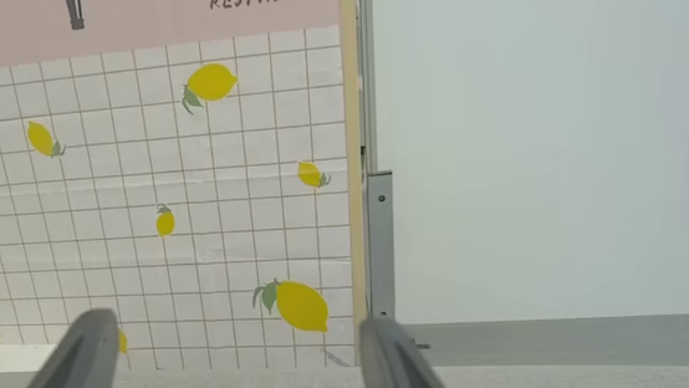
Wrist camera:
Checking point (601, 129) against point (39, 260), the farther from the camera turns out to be point (601, 129).
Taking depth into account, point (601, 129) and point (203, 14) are 66.2 centimetres apart.
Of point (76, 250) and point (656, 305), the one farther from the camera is point (656, 305).
